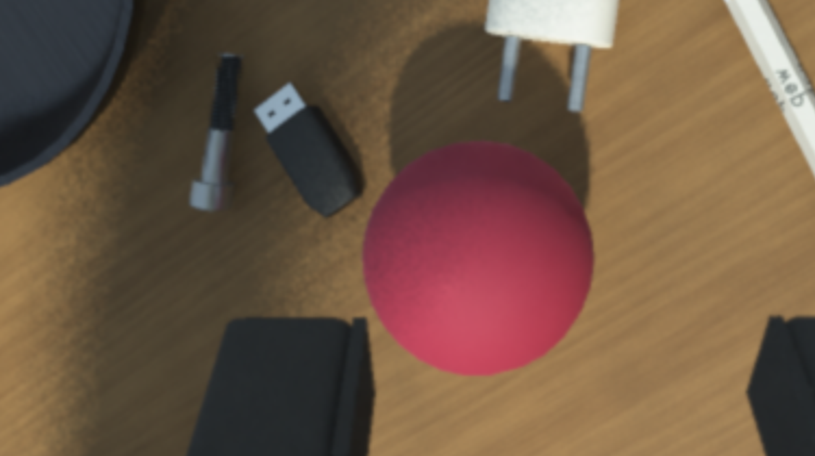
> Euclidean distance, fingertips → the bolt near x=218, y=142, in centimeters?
The Euclidean distance from the gripper fingertips to the bolt near x=218, y=142 is 17.6 centimeters.
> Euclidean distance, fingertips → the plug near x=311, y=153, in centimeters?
The Euclidean distance from the gripper fingertips to the plug near x=311, y=153 is 15.6 centimeters.
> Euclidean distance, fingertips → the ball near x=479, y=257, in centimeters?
The Euclidean distance from the gripper fingertips to the ball near x=479, y=257 is 8.5 centimeters.
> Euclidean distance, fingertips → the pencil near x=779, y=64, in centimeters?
The Euclidean distance from the gripper fingertips to the pencil near x=779, y=64 is 13.6 centimeters.
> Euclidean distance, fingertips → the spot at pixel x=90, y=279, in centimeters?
The Euclidean distance from the gripper fingertips to the spot at pixel x=90, y=279 is 22.4 centimeters.
